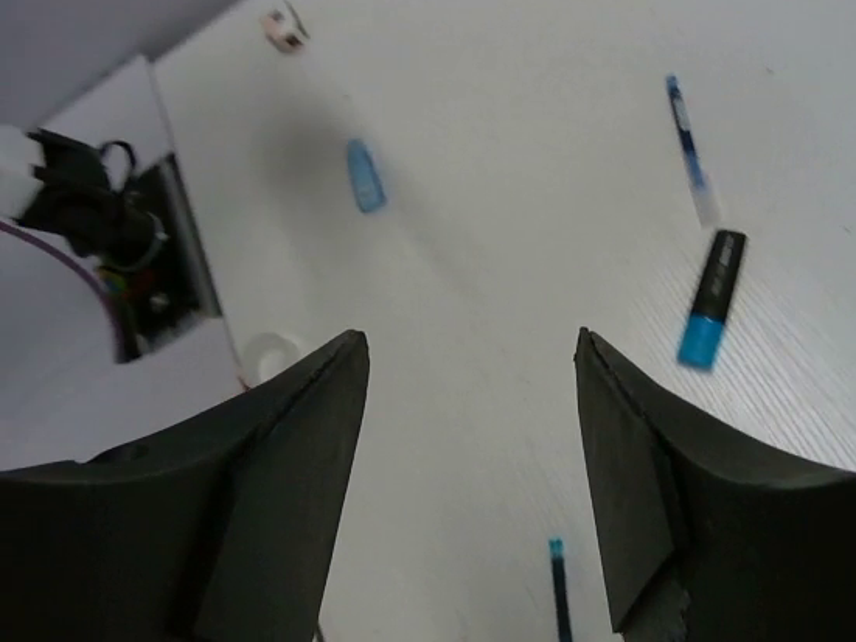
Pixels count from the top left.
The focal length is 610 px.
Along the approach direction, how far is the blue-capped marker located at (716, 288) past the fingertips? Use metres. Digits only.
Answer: 0.190
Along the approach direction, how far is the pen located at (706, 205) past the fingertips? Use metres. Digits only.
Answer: 0.265
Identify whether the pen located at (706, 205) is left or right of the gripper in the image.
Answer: right
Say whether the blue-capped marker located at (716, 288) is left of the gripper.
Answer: no
